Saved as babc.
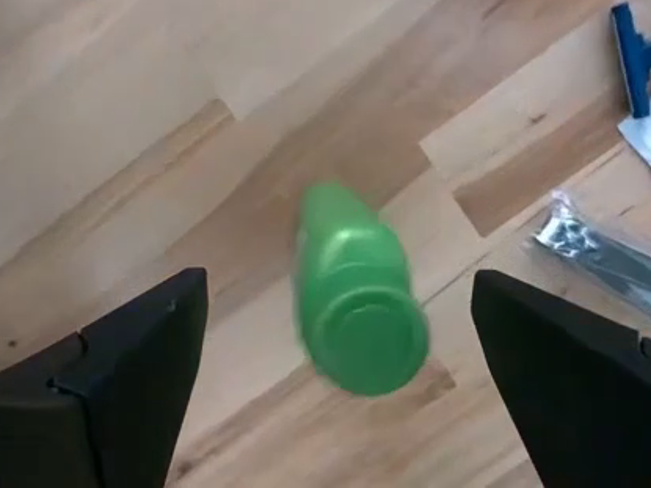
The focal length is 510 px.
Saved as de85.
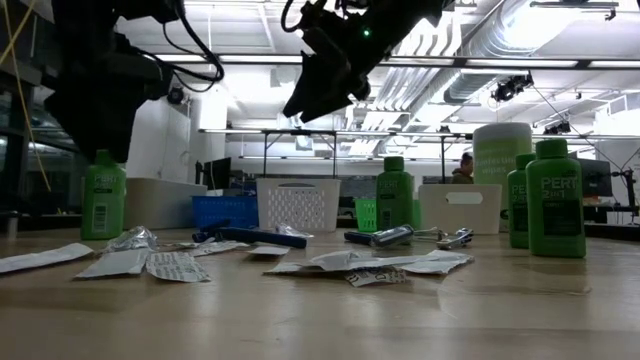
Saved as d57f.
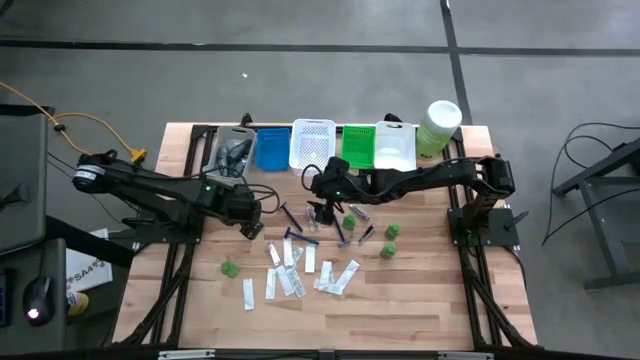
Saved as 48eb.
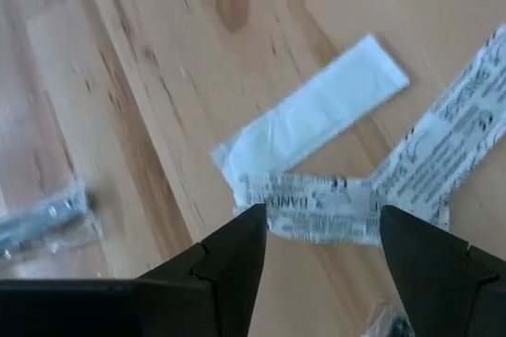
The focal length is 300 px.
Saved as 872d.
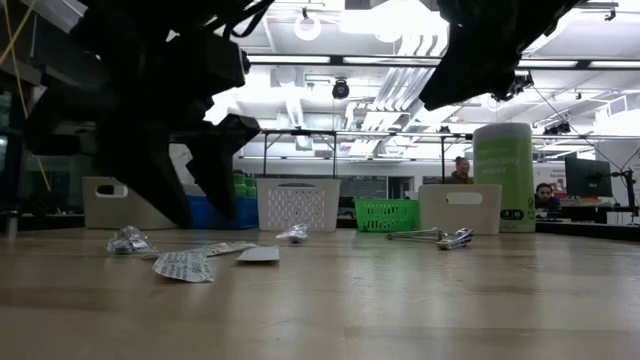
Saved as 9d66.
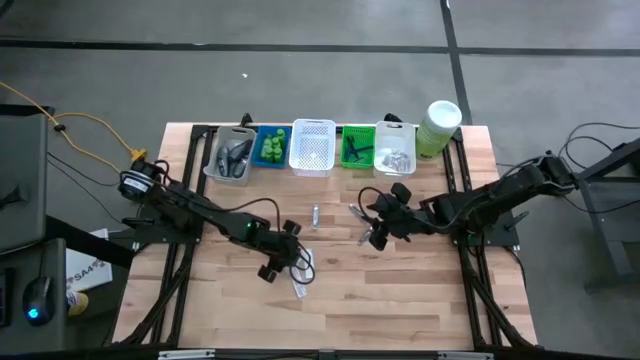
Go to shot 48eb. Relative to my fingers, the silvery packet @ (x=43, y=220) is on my left.
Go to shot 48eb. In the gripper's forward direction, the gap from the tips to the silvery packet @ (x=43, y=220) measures 2.9 cm.
